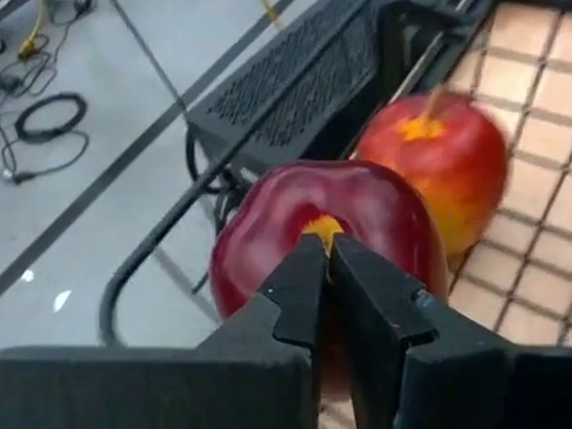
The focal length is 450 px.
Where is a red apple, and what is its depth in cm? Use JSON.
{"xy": [443, 148], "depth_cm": 19.5}
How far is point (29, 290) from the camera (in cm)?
136.1
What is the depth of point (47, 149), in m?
1.736
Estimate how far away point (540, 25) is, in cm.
34.3
